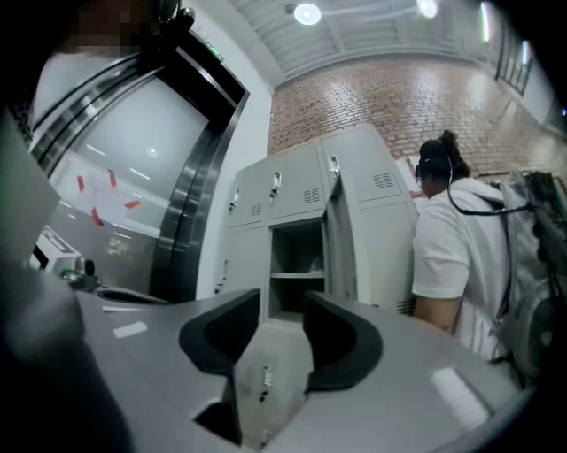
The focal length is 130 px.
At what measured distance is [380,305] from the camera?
1.161 feet

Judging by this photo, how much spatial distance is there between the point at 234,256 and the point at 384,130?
6.033 ft

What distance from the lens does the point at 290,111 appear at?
169.4 centimetres

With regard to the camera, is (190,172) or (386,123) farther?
(386,123)

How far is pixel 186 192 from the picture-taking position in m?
0.73

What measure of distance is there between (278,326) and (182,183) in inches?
37.32

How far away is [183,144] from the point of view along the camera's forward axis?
731 millimetres

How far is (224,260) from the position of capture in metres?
0.66

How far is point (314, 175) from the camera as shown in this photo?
59.9 cm

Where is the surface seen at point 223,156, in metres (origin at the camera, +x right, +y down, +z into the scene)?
(-0.424, -0.488, 0.836)

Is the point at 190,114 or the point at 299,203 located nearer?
the point at 299,203

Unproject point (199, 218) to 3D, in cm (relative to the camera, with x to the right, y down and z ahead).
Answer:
(-43.8, -3.3, 63.0)

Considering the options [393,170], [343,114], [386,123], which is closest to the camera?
[393,170]

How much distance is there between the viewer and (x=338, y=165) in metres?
0.56

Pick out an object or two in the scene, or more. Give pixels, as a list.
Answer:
- door [341,234]

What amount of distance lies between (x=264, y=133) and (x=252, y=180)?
1.19m

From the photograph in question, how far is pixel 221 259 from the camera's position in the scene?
67.9 cm

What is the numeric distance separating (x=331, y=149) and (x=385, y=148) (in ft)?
0.85
